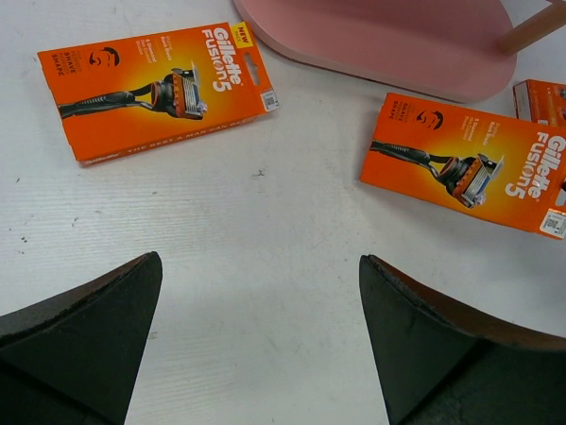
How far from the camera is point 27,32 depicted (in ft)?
1.081

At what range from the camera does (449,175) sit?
379 millimetres

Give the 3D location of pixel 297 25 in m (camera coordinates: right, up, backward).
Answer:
(0.015, 0.200, -0.396)

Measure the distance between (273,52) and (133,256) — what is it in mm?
263

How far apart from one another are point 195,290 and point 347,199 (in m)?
0.192

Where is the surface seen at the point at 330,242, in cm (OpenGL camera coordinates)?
(5.1, -3.2, -40.7)

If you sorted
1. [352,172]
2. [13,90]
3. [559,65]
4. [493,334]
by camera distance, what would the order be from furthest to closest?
[559,65] → [352,172] → [13,90] → [493,334]

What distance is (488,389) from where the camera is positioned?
0.061 meters

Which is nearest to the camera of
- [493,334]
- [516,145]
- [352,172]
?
[493,334]

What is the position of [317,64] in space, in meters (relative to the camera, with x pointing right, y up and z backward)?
(0.038, 0.164, -0.414)

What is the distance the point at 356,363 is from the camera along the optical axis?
39.7cm

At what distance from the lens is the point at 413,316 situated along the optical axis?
93 millimetres

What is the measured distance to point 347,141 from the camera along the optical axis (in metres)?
0.431

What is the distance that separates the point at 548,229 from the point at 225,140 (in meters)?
0.323

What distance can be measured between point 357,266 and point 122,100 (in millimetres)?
290

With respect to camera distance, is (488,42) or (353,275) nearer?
(353,275)

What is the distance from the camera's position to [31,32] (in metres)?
0.330

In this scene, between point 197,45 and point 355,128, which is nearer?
point 197,45

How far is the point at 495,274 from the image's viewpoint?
0.482 metres

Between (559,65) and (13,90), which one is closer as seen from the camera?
(13,90)

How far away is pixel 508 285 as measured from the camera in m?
0.488

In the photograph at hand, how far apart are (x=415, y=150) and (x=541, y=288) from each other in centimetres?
29.7

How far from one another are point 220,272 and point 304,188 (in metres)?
0.127
